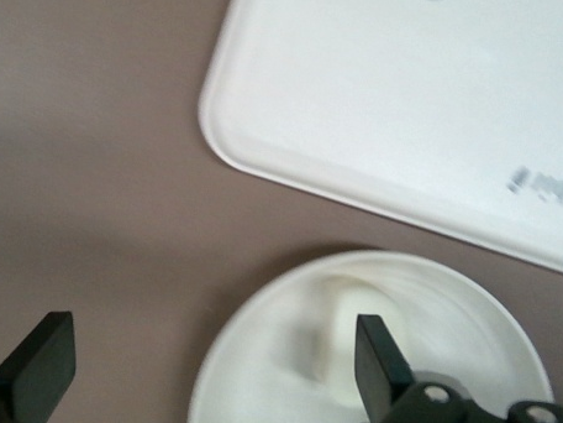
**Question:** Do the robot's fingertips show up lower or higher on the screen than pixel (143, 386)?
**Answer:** higher

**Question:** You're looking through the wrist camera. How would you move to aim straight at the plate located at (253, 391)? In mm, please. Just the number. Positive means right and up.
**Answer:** [+15, -79]

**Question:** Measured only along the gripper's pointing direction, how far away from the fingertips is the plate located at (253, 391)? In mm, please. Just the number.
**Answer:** 103

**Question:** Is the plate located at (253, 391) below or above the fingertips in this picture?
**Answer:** below

